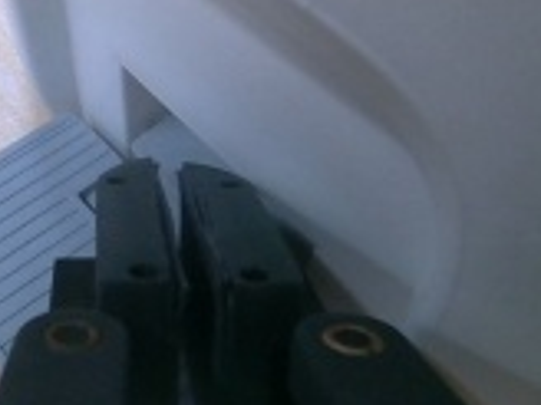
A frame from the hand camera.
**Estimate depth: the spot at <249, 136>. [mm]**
roughly 89 mm

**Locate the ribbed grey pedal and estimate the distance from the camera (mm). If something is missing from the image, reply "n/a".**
<8, 238>, 107 mm

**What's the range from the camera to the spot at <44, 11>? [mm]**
roughly 117 mm

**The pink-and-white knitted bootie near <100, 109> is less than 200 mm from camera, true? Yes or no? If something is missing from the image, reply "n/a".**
n/a

